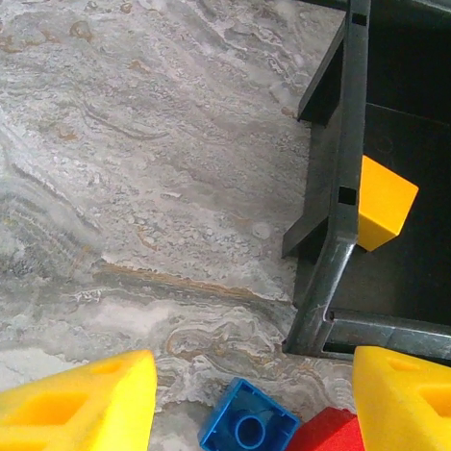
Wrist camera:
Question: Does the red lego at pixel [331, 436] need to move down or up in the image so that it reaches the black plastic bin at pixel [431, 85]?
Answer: up

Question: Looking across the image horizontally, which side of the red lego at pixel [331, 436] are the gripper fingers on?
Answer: left

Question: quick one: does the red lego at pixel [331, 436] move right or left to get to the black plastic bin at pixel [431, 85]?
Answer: right

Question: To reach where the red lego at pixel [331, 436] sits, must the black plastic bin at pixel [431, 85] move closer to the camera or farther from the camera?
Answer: closer

